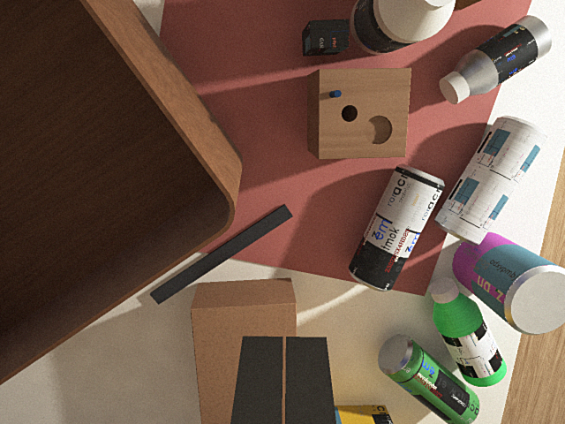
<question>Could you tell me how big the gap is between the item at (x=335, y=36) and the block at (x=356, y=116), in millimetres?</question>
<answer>about 18 millimeters</answer>
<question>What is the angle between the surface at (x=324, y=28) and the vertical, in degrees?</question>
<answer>about 90°</answer>
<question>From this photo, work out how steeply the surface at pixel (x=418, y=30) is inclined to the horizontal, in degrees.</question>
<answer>about 55°</answer>
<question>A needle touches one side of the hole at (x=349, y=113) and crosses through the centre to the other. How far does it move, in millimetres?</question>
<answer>about 15 millimeters</answer>
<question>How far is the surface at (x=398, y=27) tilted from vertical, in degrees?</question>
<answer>about 35°</answer>
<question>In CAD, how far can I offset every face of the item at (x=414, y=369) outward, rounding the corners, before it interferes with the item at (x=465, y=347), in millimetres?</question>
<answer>about 5 millimeters</answer>
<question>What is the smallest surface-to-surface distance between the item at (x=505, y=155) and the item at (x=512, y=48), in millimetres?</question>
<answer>about 30 millimeters</answer>
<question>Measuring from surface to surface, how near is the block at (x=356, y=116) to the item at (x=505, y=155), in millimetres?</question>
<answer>about 89 millimeters</answer>
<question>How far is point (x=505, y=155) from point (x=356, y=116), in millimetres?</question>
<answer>about 166 millimeters</answer>
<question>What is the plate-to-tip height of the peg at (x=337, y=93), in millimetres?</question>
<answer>about 23 millimeters</answer>
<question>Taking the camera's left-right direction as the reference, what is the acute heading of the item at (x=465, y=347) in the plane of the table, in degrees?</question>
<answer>about 60°</answer>
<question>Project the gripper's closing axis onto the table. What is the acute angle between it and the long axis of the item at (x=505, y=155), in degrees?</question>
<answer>about 64°</answer>
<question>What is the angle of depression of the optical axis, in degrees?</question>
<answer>about 74°</answer>
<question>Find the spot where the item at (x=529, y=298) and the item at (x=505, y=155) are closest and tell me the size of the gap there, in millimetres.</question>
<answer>about 6 millimeters</answer>
